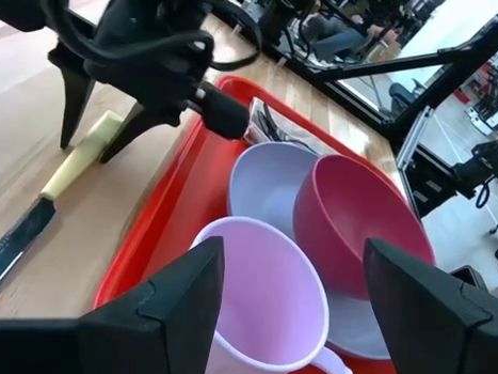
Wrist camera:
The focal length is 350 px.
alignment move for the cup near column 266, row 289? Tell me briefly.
1.2 centimetres left and 8.1 centimetres down in the gripper frame.
